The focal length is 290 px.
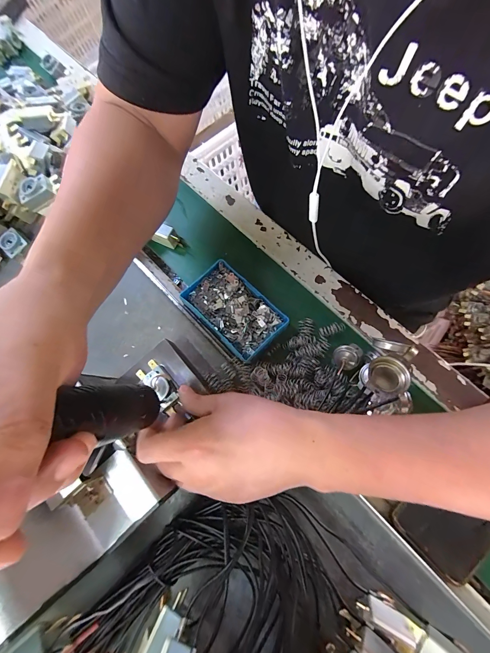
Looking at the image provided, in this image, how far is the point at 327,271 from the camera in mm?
355

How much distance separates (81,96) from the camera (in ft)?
1.478

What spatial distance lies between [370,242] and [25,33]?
731mm

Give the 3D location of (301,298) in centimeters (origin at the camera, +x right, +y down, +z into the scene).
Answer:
(6.9, -3.4, 35.1)

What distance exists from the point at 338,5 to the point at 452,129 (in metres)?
0.099

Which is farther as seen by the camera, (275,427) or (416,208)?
(416,208)

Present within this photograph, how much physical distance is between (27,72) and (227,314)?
538 mm

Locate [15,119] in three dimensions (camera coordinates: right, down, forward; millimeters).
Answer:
(-324, -292, 409)

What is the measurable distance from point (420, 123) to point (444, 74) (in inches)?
1.01

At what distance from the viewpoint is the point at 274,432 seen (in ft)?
0.671

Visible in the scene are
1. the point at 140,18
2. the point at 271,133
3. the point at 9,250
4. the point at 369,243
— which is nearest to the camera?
the point at 140,18

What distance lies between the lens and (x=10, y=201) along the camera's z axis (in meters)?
0.350

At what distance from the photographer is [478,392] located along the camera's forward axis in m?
0.301

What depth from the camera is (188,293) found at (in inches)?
13.63

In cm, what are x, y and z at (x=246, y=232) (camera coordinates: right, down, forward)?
(0.3, -12.5, 38.3)

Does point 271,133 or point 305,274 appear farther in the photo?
point 305,274

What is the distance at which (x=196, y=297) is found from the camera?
0.349 meters

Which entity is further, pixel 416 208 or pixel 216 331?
pixel 216 331

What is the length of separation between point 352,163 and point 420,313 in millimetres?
311

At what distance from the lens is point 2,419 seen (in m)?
0.091

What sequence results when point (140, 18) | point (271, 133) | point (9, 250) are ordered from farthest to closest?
1. point (9, 250)
2. point (271, 133)
3. point (140, 18)

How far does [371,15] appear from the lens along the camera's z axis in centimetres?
16.5

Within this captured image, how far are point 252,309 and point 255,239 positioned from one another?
9.9 cm
